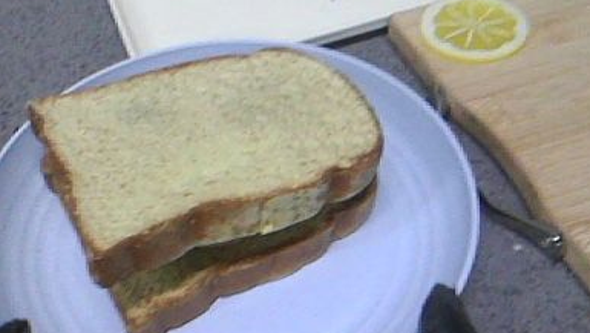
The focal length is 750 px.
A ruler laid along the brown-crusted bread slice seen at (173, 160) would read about 6 inches.
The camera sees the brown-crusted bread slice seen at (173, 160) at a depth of 12 inches.
